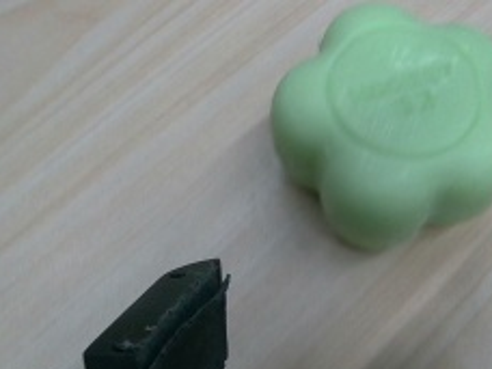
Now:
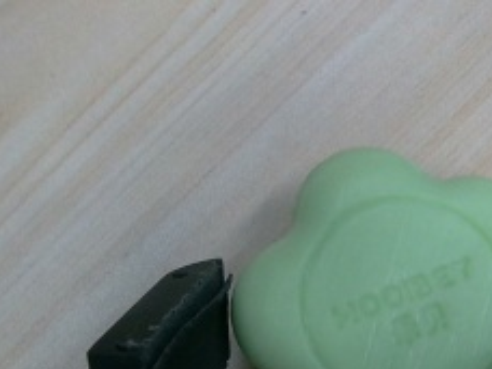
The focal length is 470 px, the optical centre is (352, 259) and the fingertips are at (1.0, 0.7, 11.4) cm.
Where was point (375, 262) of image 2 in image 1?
[382, 64]
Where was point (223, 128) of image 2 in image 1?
[262, 29]
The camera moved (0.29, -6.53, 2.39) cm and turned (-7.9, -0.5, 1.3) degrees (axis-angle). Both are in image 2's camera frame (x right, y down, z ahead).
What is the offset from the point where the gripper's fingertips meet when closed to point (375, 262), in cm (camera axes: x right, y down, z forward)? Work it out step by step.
In image 1: (382, 64)
Lens distortion: small
With the camera's turn undone = (382, 64) rotated by (7.9, 0.5, -1.3) degrees = (383, -18)
Parallax in y = -18 - 262 = -280 px
Pixels from centre = -18 - 259 = -277 px
Depth = (focal length × move down - pixels from centre × move ahead) / parallax = (470 × (-6.53) - (-277) × 2.39) / (-280) = (-3069.1 - (-662.03)) / (-280) = -2407.07 / (-280) = 8.6 cm
Right of the camera = (x - centre x) × depth / focal length = (375 - 352) × 8.6 / 470 = 0.4 cm
Down from the camera = (y - centre y) × depth / focal length = (262 - 259) × 8.6 / 470 = 0.1 cm
Offset = (right, down, depth) - fingertips = (0.4, 0.1, 8.6) - (1.0, 0.7, 11.4) = (-0.6, -0.6, -2.8) cm
Between the fingers? maybe
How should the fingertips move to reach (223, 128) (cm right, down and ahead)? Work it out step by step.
In image 1: (262, 29)
Lens distortion: small
With the camera's turn undone = (262, 29) rotated by (7.9, 0.5, -1.3) degrees = (253, -55)
Parallax in y = -55 - 128 = -183 px
Pixels from centre = -55 - 259 = -314 px
Depth = (focal length × move down - pixels from centre × move ahead) / parallax = (470 × (-6.53) - (-314) × 2.39) / (-183) = (-3069.1 - (-750.46)) / (-183) = -2318.64 / (-183) = 12.7 cm
Right of the camera = (x - centre x) × depth / focal length = (223 - 352) × 12.7 / 470 = -3.5 cm
Down from the camera = (y - centre y) × depth / focal length = (128 - 259) × 12.7 / 470 = -3.5 cm
Offset = (right, down, depth) - fingertips = (-3.5, -3.5, 12.7) - (1.0, 0.7, 11.4) = (-4.5, -4.2, 1.3) cm
Between the fingers? no
